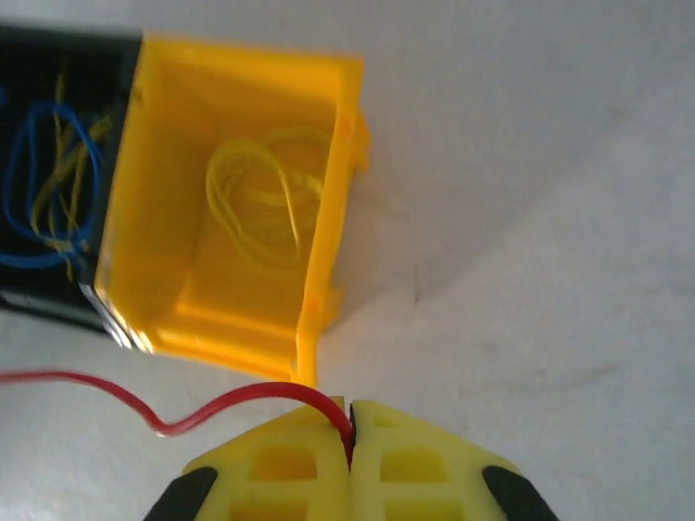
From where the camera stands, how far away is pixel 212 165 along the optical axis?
0.260 metres

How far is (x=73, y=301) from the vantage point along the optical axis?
0.272 meters

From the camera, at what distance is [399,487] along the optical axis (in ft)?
0.195

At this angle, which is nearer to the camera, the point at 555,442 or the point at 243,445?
the point at 243,445

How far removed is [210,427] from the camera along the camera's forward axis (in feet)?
0.974

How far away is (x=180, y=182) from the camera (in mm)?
265

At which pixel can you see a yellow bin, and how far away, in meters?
(326, 271), 0.208 meters

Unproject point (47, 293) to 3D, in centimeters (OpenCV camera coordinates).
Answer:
(-19.4, 2.1, 27.7)

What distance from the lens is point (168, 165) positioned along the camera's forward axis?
251 millimetres

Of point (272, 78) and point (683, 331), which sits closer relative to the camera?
point (272, 78)

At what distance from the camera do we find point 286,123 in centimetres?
26.1

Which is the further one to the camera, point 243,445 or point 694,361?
point 694,361

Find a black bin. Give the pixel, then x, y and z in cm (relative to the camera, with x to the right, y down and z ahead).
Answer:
(65,49), at (-15.5, -11.9, 23.7)

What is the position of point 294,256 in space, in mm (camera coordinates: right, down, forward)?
(-31, -3, 276)

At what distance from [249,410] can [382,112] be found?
0.725 feet

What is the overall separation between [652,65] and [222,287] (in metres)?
0.302

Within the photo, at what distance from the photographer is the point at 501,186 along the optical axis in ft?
0.875

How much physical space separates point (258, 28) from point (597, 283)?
280mm

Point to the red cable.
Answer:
(223, 404)

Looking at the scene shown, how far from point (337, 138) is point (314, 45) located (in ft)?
0.411
